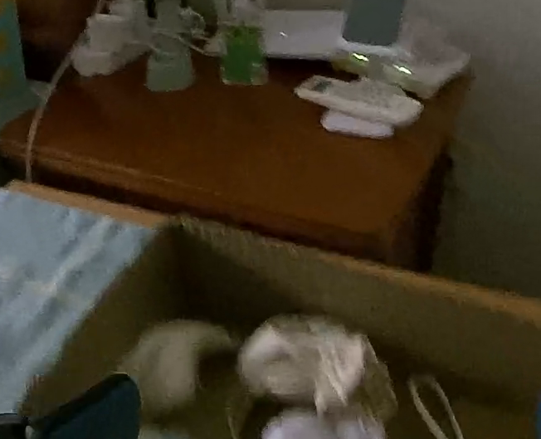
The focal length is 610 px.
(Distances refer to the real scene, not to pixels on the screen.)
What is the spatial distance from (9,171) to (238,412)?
560 millimetres

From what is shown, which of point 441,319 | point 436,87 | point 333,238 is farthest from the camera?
point 436,87

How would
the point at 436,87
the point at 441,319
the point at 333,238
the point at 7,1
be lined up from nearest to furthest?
1. the point at 441,319
2. the point at 333,238
3. the point at 436,87
4. the point at 7,1

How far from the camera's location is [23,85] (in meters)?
0.842

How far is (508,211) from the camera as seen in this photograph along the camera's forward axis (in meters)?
0.924

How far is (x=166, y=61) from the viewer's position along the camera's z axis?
73.9 cm

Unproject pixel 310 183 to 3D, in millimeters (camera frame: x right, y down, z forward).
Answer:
(37, -33, 579)

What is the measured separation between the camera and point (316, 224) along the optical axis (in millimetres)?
537

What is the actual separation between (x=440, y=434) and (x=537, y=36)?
2.147ft

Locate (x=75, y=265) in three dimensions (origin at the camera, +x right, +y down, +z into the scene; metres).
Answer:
(-0.134, 0.031, 0.409)

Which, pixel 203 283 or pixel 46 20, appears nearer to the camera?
pixel 203 283

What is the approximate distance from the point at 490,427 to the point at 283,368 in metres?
0.110

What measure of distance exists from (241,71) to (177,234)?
1.477 ft

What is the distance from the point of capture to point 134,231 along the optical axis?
434 mm

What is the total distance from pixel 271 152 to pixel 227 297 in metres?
0.314

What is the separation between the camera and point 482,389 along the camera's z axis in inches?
11.32

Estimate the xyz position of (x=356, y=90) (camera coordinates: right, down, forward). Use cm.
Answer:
(9.3, -14.3, 67.5)

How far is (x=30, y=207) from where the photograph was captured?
1.528 ft

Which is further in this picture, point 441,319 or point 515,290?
point 515,290

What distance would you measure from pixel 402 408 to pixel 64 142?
507 millimetres

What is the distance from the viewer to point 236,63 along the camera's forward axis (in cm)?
72.5

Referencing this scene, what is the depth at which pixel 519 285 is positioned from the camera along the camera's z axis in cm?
98.6

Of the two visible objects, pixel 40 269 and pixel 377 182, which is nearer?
pixel 40 269
